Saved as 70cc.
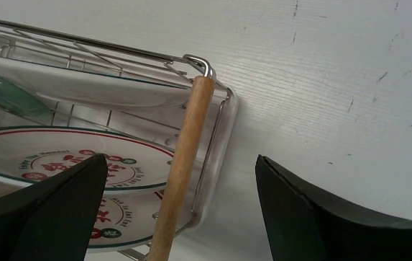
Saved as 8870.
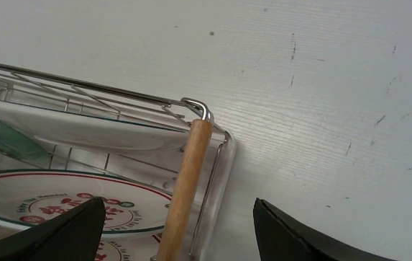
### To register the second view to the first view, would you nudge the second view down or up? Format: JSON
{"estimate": "up"}

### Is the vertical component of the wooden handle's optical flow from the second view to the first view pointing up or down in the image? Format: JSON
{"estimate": "up"}

